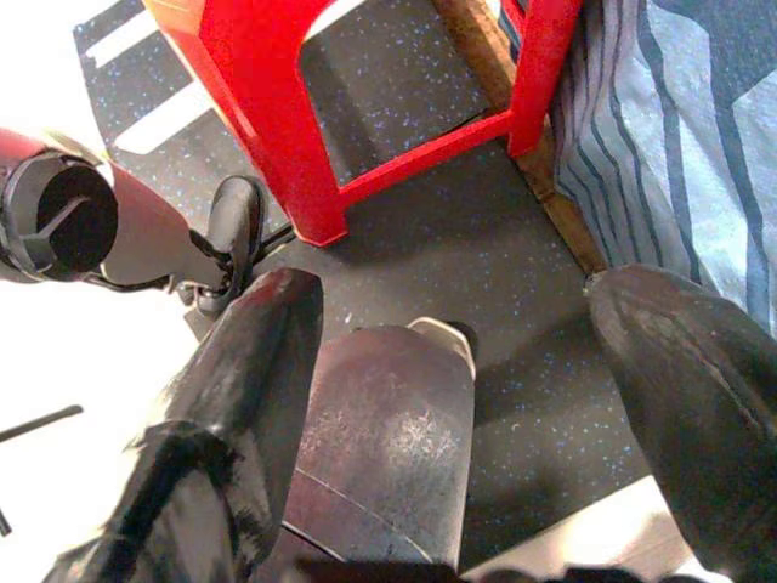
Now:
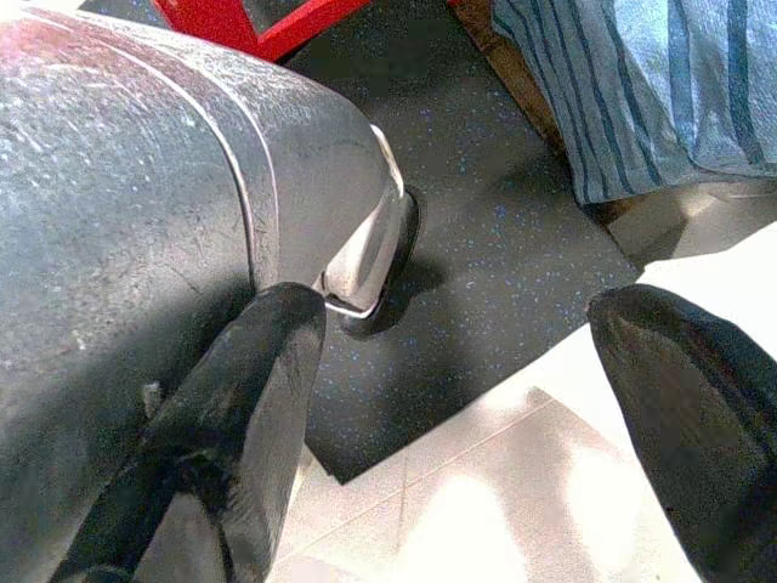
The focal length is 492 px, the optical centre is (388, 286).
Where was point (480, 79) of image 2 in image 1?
[539, 229]
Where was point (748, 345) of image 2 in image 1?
on the gripper
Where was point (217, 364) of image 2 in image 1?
on the gripper
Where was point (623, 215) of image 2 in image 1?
hidden
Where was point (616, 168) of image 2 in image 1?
hidden
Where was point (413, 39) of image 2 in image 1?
[477, 187]
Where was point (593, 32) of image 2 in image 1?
[664, 235]
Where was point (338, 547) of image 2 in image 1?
out of view
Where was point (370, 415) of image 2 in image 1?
hidden
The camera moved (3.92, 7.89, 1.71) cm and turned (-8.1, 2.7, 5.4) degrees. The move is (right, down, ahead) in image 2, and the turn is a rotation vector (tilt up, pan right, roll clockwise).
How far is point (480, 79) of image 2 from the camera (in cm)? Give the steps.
Match in image 1: (539, 229)
Lens distortion: small
Corrected for the turn = (539, 229) rotated by (8.1, -2.7, -5.4) degrees = (509, 145)
Shift in y = 145 − 79 = 66 px
Pixels from centre = 145 − 286 = -141 px
Depth = (focal length × move down − pixels from centre × move ahead) ÷ shift = (492 × 7.89 − (-141) × 1.71) ÷ 66 = (3881.88 − (-241.11)) ÷ 66 = 4122.99 ÷ 66 = 62.5 cm
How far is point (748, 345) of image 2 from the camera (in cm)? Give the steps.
Match in image 1: it moves with the camera, so can't triangulate
Depth ≈ 6.9 cm
